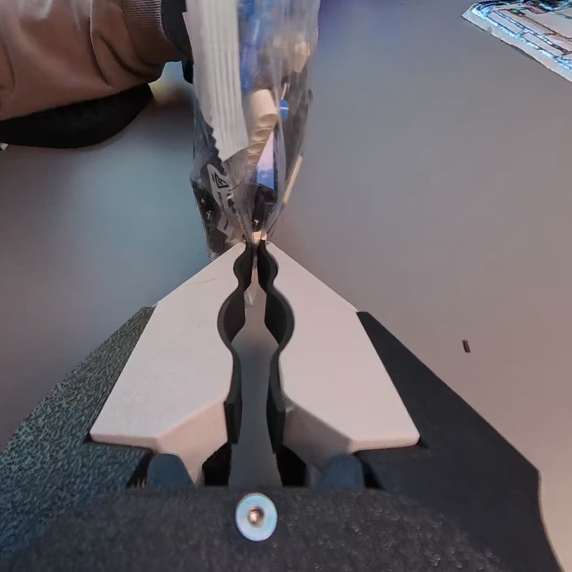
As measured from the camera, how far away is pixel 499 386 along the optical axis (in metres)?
0.160

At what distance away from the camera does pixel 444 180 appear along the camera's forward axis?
23.6 cm

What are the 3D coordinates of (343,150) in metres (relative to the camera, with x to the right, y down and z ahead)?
(0.044, -0.107, 0.271)

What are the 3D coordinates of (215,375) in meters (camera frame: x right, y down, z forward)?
(-0.016, 0.020, 0.076)

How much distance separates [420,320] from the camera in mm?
182

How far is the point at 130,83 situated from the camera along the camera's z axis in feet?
1.139

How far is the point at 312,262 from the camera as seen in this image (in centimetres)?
21.2

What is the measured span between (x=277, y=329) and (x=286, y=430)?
0.120 feet

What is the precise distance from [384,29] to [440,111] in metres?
0.177

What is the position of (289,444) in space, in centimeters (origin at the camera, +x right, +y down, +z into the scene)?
(0.0, 3.4, 7.7)

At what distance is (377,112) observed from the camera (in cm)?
29.3

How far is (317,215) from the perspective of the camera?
0.769 ft

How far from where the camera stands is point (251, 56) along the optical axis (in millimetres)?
101

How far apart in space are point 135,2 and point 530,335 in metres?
0.388

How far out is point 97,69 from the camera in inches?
12.84

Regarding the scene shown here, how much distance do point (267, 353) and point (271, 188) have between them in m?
0.091
